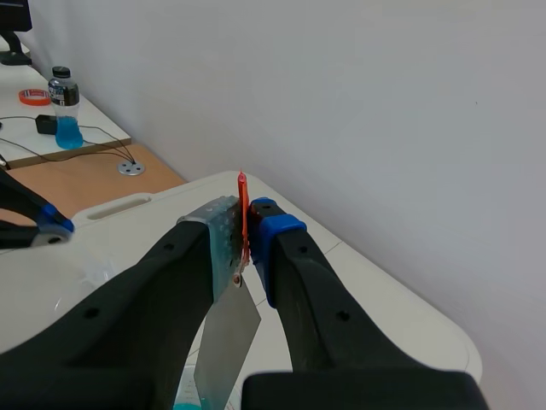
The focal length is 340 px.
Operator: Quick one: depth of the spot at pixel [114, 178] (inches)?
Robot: Roughly 36.9 in.
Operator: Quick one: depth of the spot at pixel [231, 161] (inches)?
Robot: Roughly 33.5 in.
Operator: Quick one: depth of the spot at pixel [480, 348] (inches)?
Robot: Roughly 23.4 in.
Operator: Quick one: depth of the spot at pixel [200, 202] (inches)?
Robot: Roughly 23.7 in.
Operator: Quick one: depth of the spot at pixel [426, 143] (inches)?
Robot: Roughly 21.3 in.
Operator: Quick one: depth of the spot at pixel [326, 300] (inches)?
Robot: Roughly 2.7 in.
